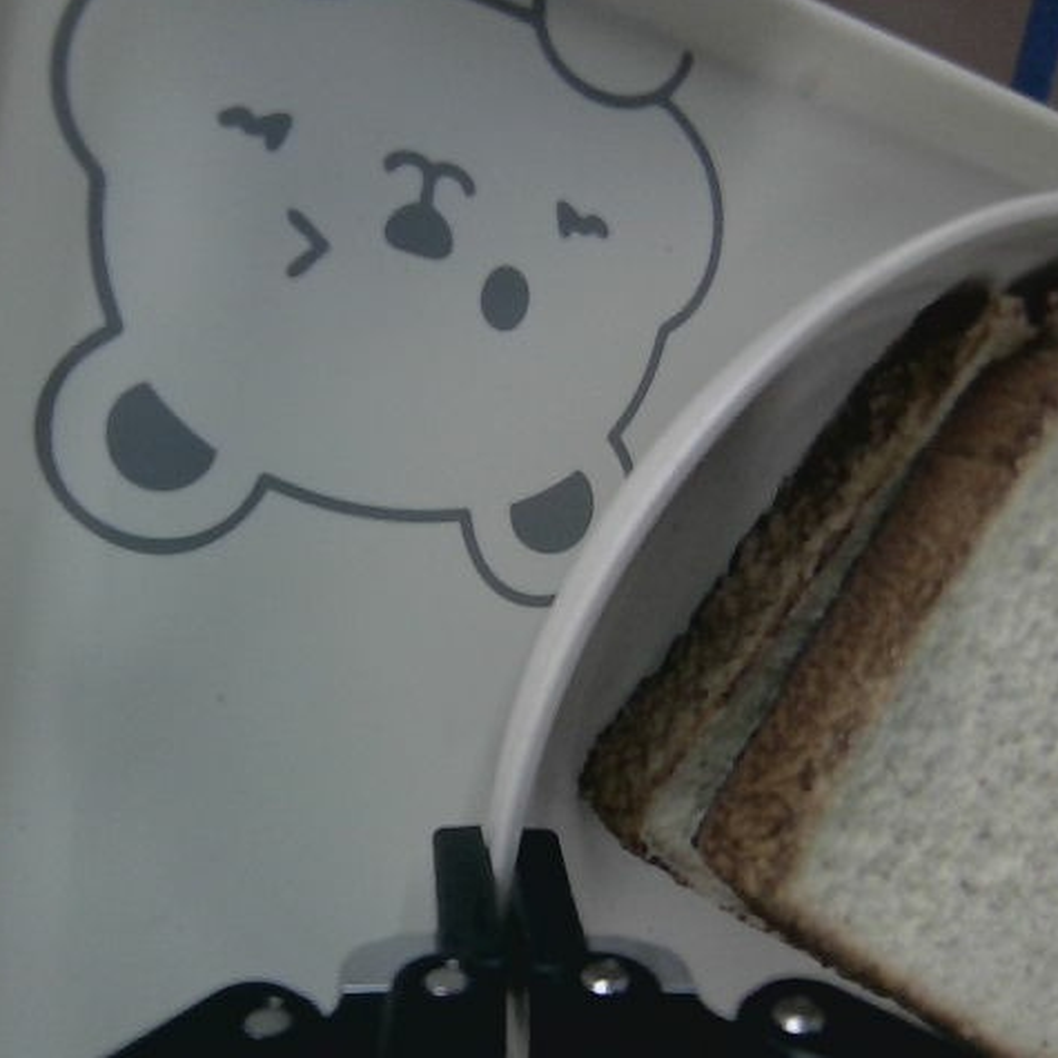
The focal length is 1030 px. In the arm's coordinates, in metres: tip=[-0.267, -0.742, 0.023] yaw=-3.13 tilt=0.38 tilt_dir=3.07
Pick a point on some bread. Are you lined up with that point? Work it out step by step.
Bread: pixel (655, 769)
Spot straight below the gripper: (423, 826)
Gap right in the picture: about 0.034 m
Gap up in the picture: about 0.013 m
Picture right, in the arm's axes = (cos(yaw), sin(yaw)) = (cos(-3.13), sin(-3.13)) = (-1.000, -0.012)
Picture up, in the arm's axes = (-sin(yaw), cos(yaw)) = (0.012, -1.000)
Move = gap right * picture right + gap up * picture up = 0.034 * (-1.000, -0.012) + 0.013 * (0.012, -1.000) = (-0.034, -0.013) m
New position = tip + move = (-0.267, -0.742) + (-0.034, -0.013) = (-0.301, -0.755) m
Distance to move = sqrt((-0.034)^2 + (-0.013)^2) = 0.036 m
Lined up (within 0.02 m)? 0.036 >= 0.02, so no
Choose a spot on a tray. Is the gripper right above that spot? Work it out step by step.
Tray: pixel (319, 295)
Spot straight below the gripper: (423, 826)
Gap right in the picture: about -0.017 m
Gap up in the picture: about 0.093 m
Picture right, in the arm's axes = (cos(yaw), sin(yaw)) = (cos(-3.13), sin(-3.13)) = (-1.000, -0.012)
Picture up, in the arm's axes = (-sin(yaw), cos(yaw)) = (0.012, -1.000)
Move = gap right * picture right + gap up * picture up = -0.017 * (-1.000, -0.012) + 0.093 * (0.012, -1.000) = (0.018, -0.093) m
New position = tip + move = (-0.267, -0.742) + (0.018, -0.093) = (-0.249, -0.835) m
Distance to move = sqrt(0.018^2 + (-0.093)^2) = 0.095 m
Lined up (within 0.02 m)? 0.095 >= 0.02, so no
